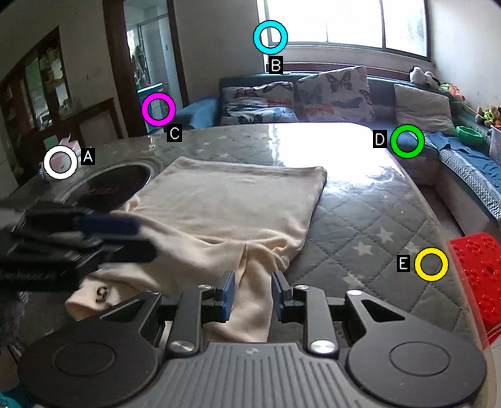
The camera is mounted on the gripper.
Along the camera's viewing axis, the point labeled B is 232.0cm out.
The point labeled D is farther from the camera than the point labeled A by 81.1cm.
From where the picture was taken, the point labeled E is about 20.6cm away.
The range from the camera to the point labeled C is 339.3cm.
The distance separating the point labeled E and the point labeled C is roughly 390.6cm.
